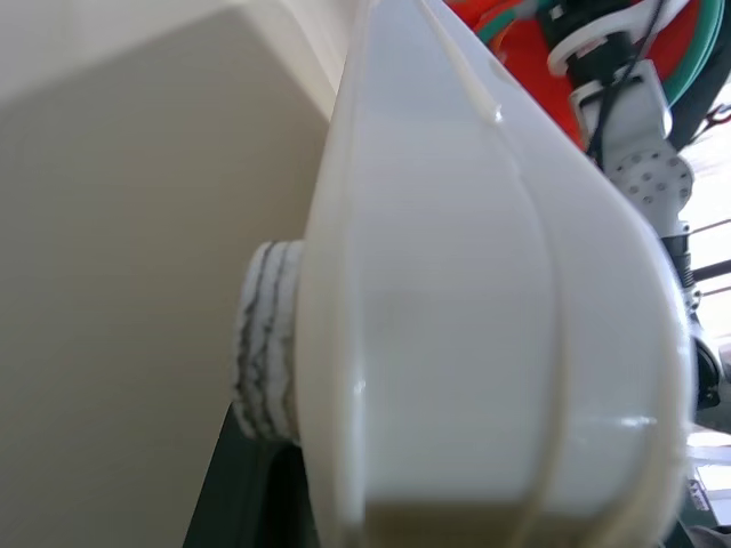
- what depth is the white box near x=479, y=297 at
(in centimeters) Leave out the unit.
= 6.6
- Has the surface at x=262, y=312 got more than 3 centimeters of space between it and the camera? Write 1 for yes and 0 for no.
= 1
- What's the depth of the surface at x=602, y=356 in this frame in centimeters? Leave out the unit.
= 6.4
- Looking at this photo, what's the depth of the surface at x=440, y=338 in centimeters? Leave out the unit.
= 6.5
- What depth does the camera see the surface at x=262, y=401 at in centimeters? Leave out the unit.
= 6.6
